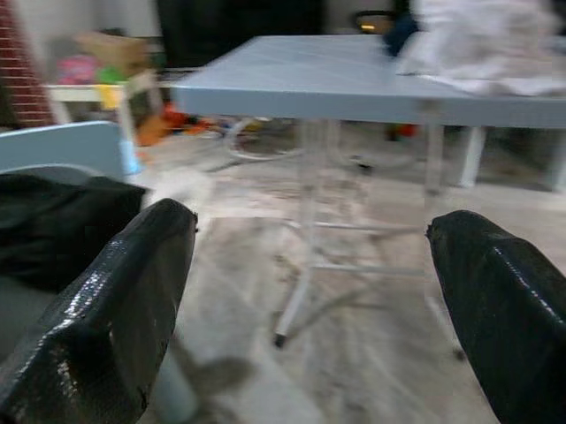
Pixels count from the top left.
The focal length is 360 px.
| 3D distance between the spot at (413, 394) and the spot at (512, 18) (cm) | 83 |
| distance camera to the spot at (512, 18) (cm) | 53 |
| the spot at (412, 54) depth estimate (cm) | 63 |
| depth to the spot at (211, 359) (cm) | 100 |
